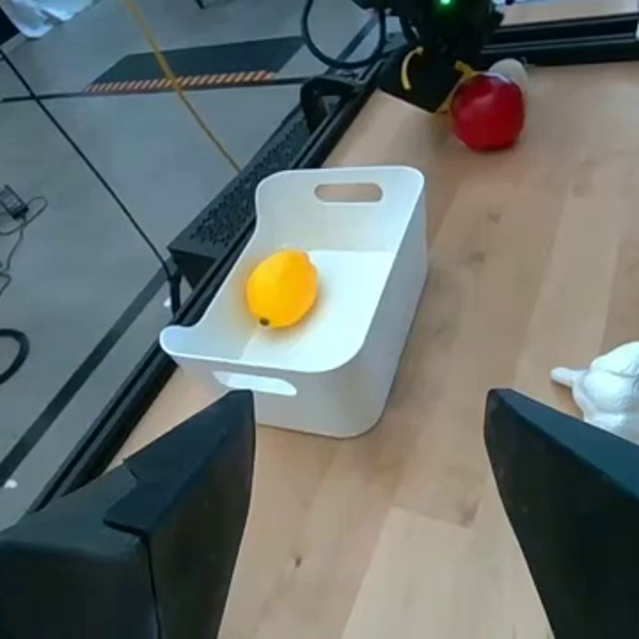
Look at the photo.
Prompt: Left or right: which way does the lemon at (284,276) travel to reach the red tomato at (489,96) in this shot?
Response: Right.

Prompt: Does the lemon span less than 12 centimeters in width? (yes/no)
Response: Yes.

Prompt: When the lemon is moved to the red tomato at (489,96), is the motion up or down in the image?
Response: Up.

Prompt: Would the red tomato at (489,96) be narrow enough to fit between fingers spread 10 centimeters apart? (yes/no)
Response: Yes.

